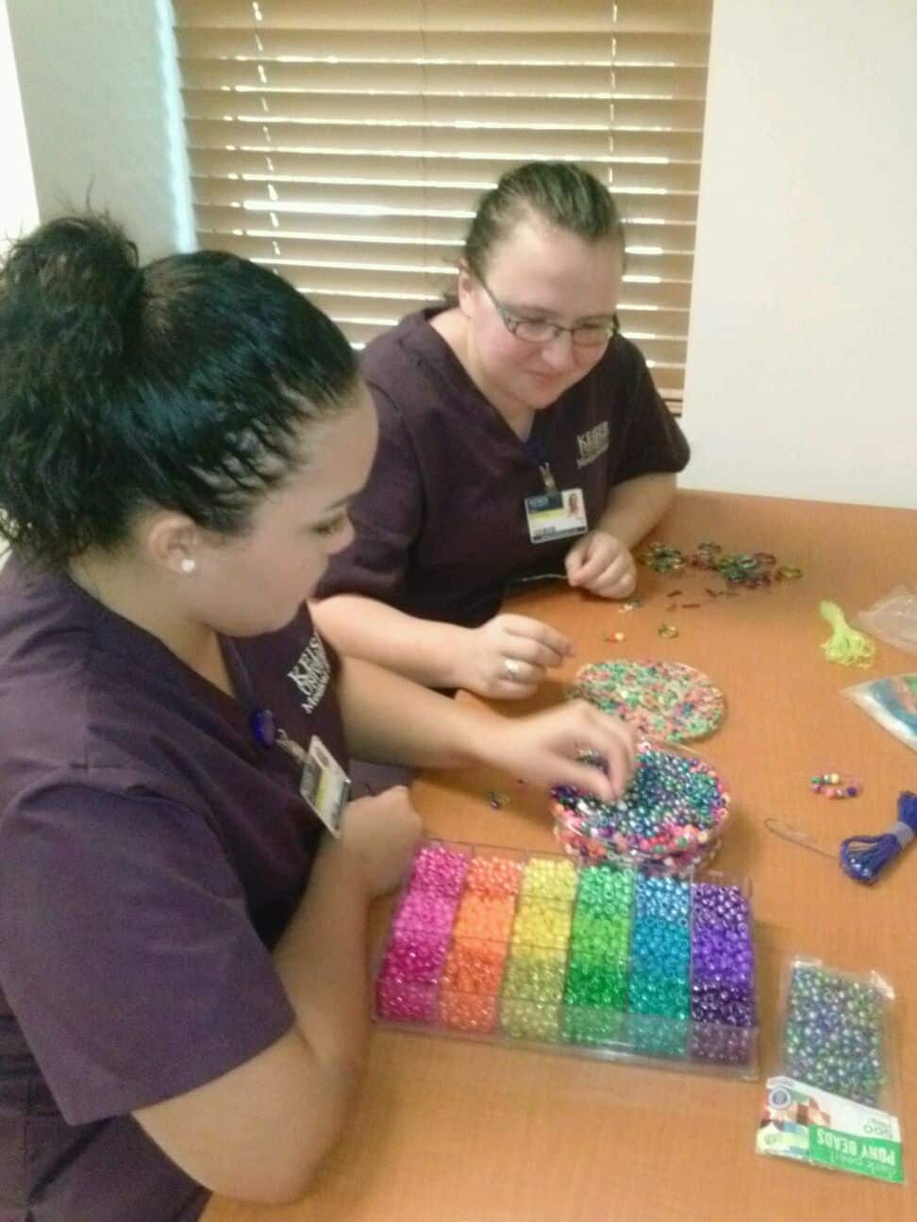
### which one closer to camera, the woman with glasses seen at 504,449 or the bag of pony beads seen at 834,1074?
Closer: the bag of pony beads

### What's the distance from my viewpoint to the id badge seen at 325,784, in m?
It's about 1.393m away.

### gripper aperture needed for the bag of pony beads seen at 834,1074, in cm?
Maybe 8.8cm.

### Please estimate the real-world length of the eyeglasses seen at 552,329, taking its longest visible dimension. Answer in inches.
I'd say 4.7in.

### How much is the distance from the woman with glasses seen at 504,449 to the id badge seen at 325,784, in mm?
I'd say 547mm.

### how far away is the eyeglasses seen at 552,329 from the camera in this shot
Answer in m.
Its depth is about 1.703m.

